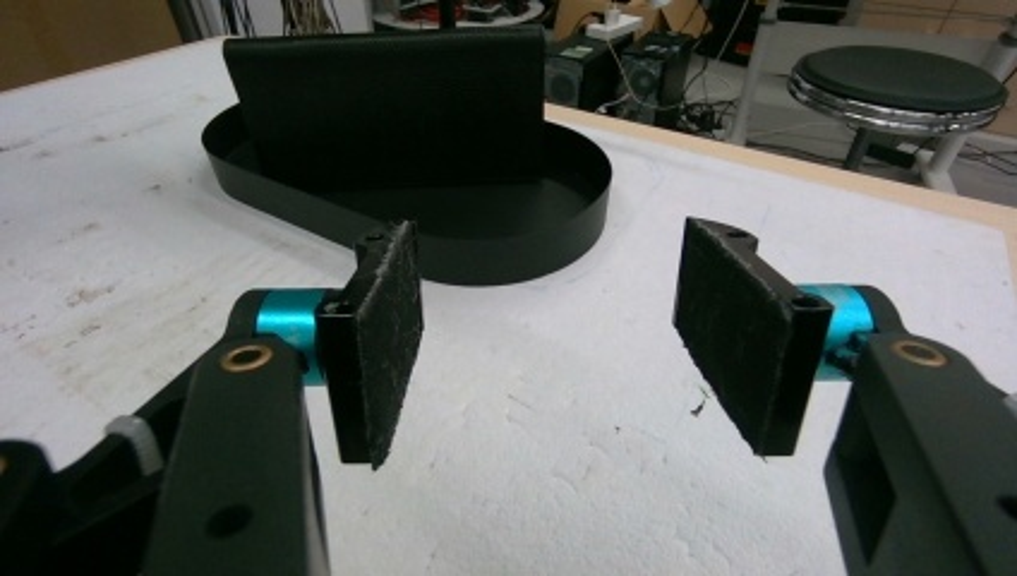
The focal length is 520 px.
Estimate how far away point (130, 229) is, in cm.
32.1
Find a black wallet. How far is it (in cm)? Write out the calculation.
Pixel: (382, 109)
Edge pixels: (243, 117), (540, 104)
Span in pixels = sqrt((540 - 243)**2 + (117 - 104)**2) = 297 px
Physical span ~ 18.4 cm
Depth = focal length * physical span / span in pixels = 520 * 18.4 / 297 = 32.2 cm
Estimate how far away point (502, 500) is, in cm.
18.4
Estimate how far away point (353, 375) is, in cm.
8.0
